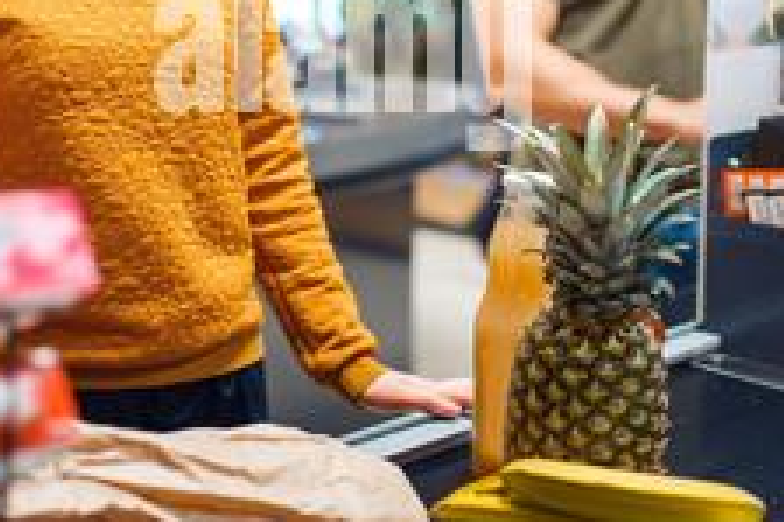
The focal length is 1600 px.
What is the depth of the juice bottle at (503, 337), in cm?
139.6
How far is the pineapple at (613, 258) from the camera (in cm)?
130.3
